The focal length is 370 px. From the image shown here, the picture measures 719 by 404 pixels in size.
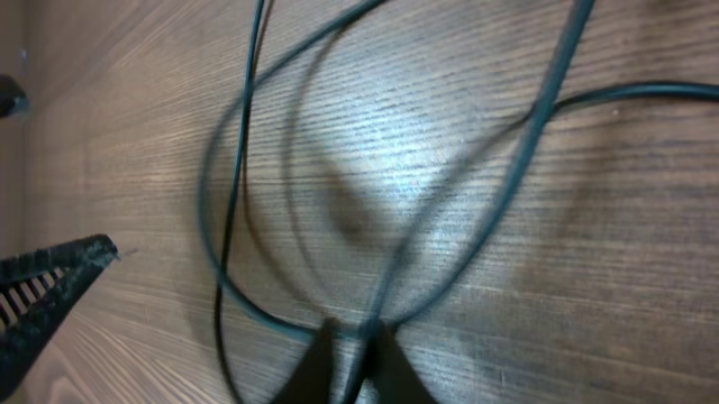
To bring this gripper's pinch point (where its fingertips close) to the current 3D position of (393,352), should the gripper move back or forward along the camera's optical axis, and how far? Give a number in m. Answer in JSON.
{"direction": "back", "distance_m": 0.022}

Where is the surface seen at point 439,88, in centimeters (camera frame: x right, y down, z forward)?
(2.9, -3.8, 12.4)

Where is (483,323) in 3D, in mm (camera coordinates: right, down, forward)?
(40, 39, 114)

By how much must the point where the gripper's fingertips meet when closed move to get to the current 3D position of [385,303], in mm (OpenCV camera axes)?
(11, 4, 42)

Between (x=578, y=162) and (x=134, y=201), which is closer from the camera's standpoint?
(x=578, y=162)

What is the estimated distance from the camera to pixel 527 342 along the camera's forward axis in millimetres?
107

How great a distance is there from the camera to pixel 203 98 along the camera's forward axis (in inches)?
8.47

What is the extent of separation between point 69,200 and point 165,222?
21.7 centimetres

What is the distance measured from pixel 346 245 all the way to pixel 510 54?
0.089m

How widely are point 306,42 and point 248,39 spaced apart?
0.044 m

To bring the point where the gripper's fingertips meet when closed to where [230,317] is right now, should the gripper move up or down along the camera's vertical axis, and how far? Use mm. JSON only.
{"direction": "down", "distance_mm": 28}

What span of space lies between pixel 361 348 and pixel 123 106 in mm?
274

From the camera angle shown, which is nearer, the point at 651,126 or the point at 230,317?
the point at 651,126

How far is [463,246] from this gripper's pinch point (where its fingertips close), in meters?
0.047

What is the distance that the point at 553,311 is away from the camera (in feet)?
0.336

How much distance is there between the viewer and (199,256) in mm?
217

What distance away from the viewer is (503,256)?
111 mm

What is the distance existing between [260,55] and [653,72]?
15.9cm

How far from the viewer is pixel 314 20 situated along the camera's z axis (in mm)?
160

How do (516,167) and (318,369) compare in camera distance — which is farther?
(516,167)

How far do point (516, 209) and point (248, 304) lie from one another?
0.140 metres

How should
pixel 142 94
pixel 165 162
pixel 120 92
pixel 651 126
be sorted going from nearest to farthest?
pixel 651 126, pixel 165 162, pixel 142 94, pixel 120 92

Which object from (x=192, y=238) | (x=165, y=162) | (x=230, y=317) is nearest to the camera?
(x=230, y=317)

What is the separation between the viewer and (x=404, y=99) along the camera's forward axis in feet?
0.433

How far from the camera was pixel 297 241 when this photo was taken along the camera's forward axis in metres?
0.166

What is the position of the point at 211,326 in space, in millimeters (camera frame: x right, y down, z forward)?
(-83, 72, 210)

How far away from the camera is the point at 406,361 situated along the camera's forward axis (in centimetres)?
6.9
